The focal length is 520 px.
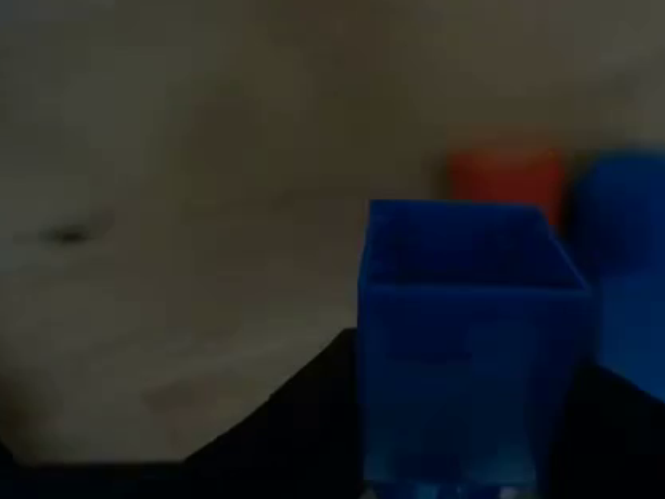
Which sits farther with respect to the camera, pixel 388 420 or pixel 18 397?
pixel 18 397

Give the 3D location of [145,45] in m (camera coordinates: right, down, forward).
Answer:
(-0.041, -0.045, 0.122)

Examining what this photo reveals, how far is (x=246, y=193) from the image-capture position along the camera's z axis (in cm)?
13.6

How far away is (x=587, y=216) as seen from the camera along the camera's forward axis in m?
0.109

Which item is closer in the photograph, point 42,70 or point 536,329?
point 536,329

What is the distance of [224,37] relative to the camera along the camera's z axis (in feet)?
0.395

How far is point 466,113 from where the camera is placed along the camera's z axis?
12.5 centimetres

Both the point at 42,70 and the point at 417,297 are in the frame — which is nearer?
the point at 417,297

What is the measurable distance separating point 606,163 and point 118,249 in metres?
0.125

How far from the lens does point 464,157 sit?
128 mm

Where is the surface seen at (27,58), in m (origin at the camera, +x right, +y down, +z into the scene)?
(-0.067, -0.042, 0.125)

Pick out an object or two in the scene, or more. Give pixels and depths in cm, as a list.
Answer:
- blue block (468, 345): 7.1 cm
- small red block (506, 172): 11.5 cm

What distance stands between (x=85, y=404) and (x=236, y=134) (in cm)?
10.1

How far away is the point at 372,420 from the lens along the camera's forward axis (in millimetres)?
78

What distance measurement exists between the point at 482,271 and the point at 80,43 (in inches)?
3.98

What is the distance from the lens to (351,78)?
123 mm

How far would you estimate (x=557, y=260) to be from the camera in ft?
0.252

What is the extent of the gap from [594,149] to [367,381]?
92 millimetres
